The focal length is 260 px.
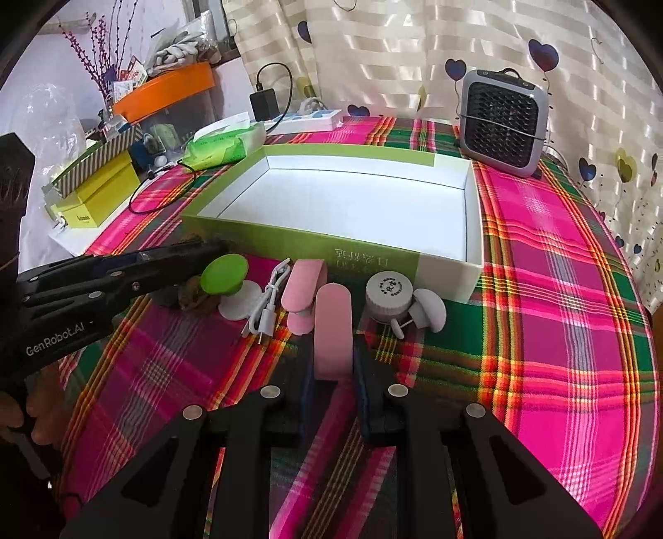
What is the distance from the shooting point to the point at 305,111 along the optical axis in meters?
0.41

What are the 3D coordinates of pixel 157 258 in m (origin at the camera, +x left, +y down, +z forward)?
(0.102, -0.011, 0.126)

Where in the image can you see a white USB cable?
(265, 303)

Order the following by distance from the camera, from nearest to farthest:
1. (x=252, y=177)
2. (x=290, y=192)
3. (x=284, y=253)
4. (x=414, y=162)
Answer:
(x=284, y=253) < (x=414, y=162) < (x=290, y=192) < (x=252, y=177)

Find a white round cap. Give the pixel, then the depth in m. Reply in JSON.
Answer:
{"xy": [389, 290], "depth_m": 0.140}

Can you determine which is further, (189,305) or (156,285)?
(189,305)

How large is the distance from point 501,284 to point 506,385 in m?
0.07

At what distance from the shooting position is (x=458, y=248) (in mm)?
176

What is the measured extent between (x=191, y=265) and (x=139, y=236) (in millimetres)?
200

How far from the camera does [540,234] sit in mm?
179

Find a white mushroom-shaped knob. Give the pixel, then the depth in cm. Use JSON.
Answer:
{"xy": [428, 310], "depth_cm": 12.5}

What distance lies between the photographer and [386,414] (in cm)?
7.0

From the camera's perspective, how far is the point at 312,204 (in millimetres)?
235

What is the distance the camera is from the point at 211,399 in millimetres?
126

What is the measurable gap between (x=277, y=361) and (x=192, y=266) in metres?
0.08

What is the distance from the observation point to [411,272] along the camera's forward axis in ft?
0.47

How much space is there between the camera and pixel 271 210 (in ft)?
0.79

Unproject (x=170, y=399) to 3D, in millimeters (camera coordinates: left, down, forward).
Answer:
(102, 78, 126)

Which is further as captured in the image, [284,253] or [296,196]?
[296,196]

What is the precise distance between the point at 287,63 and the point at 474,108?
1.249 ft
